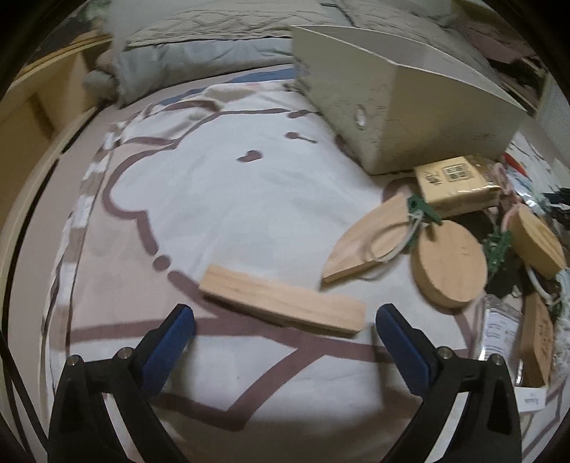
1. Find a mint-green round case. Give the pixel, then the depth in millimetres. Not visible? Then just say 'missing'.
missing
2. Depth estimate for the point at 190,278, please. [millimetres]
134 mm
3. Of the two, the point at 172,135 and the point at 283,71, which one is farther back?
the point at 283,71
4. Find a round wooden disc and give the pixel. Not visible? Then just say 'missing'.
449,264
